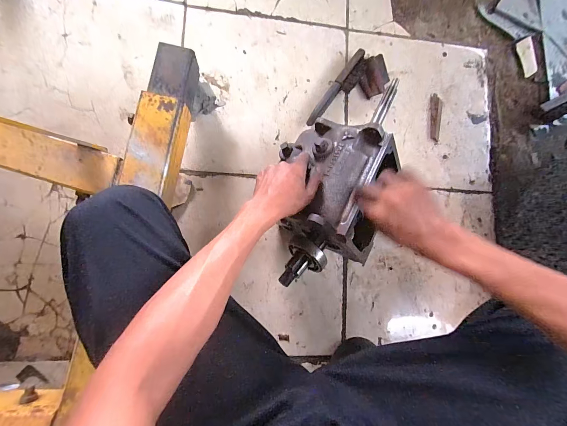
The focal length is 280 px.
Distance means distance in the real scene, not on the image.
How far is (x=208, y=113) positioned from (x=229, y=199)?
200 mm

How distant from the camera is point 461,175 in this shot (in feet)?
2.357

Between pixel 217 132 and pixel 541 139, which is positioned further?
pixel 541 139

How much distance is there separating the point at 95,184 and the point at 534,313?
1.978 feet

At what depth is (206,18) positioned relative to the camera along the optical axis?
0.670 m

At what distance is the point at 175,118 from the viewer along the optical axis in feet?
1.561

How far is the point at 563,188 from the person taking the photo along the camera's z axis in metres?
0.592

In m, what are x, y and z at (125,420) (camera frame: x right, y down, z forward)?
(-0.122, 0.160, 0.215)

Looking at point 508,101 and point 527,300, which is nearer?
point 527,300

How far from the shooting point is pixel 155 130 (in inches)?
18.35

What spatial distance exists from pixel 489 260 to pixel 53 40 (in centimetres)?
90.9

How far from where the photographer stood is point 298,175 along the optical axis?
0.409m

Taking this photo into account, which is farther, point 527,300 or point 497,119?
point 497,119

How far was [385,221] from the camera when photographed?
0.358 meters

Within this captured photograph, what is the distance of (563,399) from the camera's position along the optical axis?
0.337 metres

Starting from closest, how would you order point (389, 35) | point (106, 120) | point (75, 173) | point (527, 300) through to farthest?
point (527, 300)
point (75, 173)
point (106, 120)
point (389, 35)

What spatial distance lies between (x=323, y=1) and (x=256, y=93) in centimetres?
30.7

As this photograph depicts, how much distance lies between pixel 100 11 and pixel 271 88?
422 mm

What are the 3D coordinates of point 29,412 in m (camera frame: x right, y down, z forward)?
(-0.373, 0.293, 0.410)

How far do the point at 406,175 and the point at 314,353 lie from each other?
17.70 inches

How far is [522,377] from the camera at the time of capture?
1.221 feet

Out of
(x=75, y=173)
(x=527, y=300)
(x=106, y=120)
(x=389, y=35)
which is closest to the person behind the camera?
(x=527, y=300)

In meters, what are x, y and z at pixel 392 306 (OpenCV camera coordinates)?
(0.259, 0.221, 0.666)
